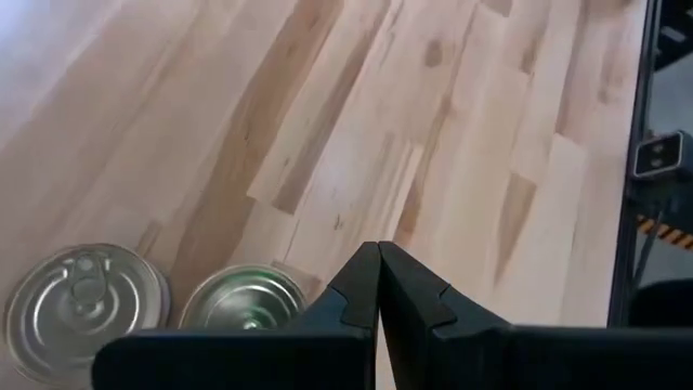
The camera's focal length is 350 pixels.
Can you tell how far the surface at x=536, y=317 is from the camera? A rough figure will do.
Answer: 32 cm
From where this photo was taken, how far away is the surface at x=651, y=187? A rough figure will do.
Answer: 36 cm
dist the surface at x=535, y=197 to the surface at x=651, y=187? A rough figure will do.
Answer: 13 cm
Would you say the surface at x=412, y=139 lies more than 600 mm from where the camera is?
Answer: no
